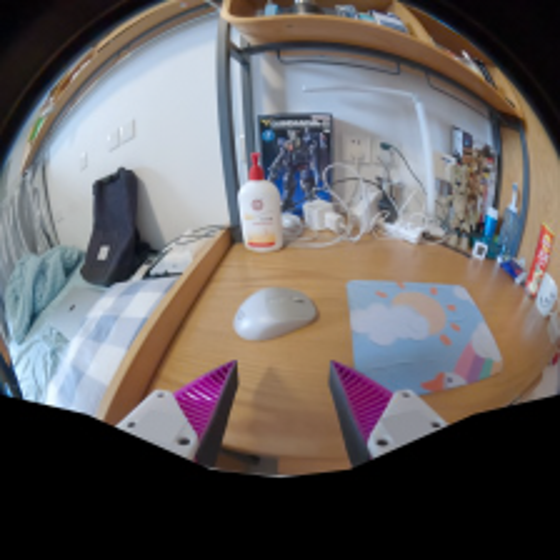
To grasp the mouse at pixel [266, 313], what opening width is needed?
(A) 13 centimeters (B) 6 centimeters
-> (B)
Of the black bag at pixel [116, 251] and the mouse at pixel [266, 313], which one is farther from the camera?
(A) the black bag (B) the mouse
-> (A)
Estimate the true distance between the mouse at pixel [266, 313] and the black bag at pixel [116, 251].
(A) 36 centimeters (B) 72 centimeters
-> (B)
